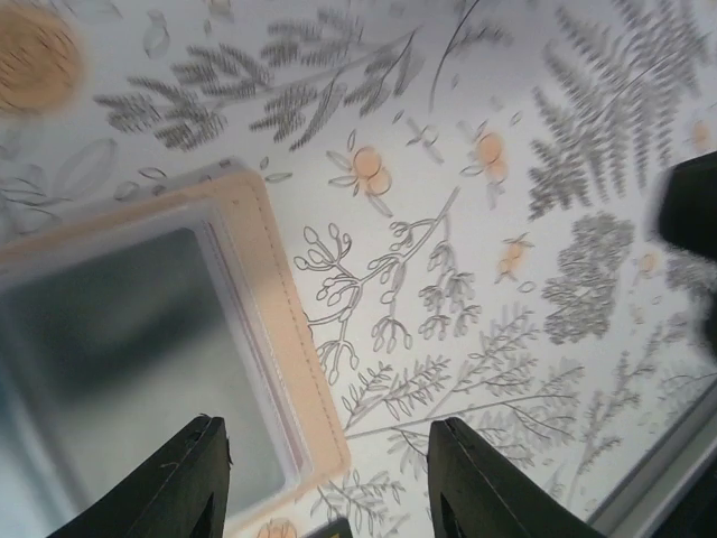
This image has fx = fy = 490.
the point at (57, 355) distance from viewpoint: 12.1 cm
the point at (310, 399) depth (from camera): 16.3 cm
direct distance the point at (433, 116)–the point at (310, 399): 11.0 cm
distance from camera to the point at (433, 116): 18.0 cm
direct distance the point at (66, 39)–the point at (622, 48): 23.3 cm
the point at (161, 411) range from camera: 13.7 cm
